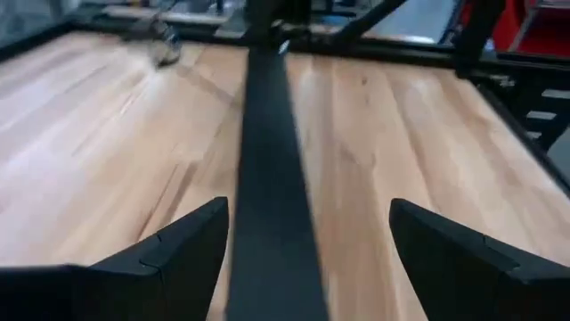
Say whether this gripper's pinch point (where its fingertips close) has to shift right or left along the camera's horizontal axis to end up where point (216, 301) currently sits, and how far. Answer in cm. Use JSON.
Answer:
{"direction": "left", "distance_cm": 5.7}

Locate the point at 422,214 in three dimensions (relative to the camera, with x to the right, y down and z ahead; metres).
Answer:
(0.042, 0.016, 0.090)

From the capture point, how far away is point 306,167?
314mm

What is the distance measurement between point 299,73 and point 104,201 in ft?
1.198

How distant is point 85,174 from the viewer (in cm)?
28.1

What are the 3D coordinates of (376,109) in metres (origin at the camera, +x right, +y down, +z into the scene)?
(0.132, -0.081, 0.429)

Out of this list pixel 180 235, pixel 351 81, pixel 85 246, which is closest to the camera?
pixel 180 235

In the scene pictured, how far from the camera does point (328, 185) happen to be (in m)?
0.292

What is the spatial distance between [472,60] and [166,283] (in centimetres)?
60.4

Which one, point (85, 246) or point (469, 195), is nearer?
point (85, 246)

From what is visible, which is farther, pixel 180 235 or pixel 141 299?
pixel 180 235

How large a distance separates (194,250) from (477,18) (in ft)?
1.875

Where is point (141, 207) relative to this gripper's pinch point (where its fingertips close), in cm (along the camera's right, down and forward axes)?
(-14.0, 2.0, 14.4)

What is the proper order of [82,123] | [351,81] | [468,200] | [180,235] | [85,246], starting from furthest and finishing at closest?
[351,81], [82,123], [468,200], [85,246], [180,235]

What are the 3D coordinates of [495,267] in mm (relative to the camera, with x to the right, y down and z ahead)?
(44, 22, 61)

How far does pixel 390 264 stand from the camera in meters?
0.227

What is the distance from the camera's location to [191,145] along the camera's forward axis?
1.086 feet

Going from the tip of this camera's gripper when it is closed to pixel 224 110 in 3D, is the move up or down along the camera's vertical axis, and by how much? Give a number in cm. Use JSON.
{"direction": "up", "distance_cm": 9.3}

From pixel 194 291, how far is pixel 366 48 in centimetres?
55.8

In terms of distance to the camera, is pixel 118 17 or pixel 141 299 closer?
pixel 141 299

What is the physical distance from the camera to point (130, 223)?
0.240 meters

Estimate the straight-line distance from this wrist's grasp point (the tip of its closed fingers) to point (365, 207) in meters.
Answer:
0.175

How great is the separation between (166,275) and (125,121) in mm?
358

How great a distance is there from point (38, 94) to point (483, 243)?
0.528 metres

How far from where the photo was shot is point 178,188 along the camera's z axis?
0.274 metres

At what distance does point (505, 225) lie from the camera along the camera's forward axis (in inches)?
10.24

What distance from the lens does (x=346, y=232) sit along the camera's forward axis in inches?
9.73
